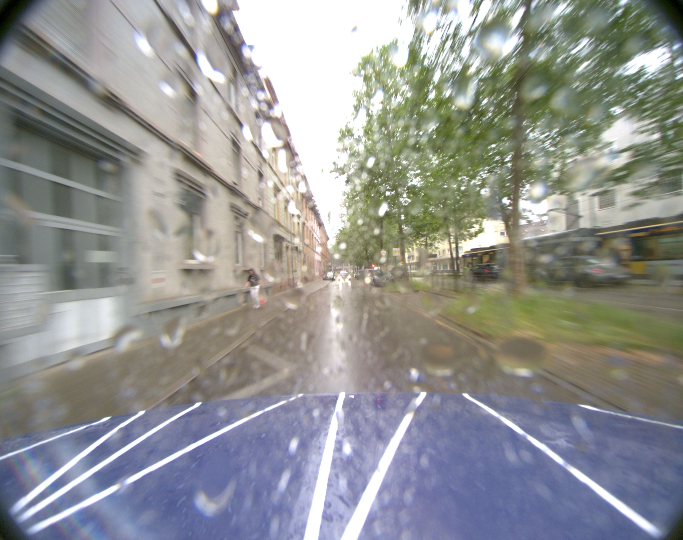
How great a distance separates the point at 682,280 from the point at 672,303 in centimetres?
631

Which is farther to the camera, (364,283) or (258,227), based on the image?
(364,283)

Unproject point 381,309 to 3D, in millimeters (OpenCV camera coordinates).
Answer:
(1478, 1435, 9271)

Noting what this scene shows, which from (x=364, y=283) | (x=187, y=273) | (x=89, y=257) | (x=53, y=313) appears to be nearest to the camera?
(x=53, y=313)

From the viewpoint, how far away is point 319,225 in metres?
47.9

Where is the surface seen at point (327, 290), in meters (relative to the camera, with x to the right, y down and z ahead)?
(-1.35, 1.53, 20.71)

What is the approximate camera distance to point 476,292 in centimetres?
904

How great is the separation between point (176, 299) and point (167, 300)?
0.30m

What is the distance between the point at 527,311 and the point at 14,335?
8696mm

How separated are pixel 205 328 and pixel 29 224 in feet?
13.8

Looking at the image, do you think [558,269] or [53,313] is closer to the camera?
[53,313]

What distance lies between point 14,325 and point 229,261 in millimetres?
5924

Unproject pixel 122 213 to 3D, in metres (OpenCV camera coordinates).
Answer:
(-4.33, -1.16, 4.72)

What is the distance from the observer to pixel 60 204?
4.72 meters

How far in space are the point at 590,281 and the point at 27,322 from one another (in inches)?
682

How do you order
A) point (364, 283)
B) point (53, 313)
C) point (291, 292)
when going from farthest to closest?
point (364, 283) → point (291, 292) → point (53, 313)

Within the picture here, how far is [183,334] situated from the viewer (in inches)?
241

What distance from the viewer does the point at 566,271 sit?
471 inches

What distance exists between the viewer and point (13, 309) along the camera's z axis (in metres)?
3.26

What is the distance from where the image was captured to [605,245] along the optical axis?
13.9 meters

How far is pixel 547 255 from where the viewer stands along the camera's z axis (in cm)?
1777

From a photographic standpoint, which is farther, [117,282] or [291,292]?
[291,292]

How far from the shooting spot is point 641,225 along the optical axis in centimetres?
1232
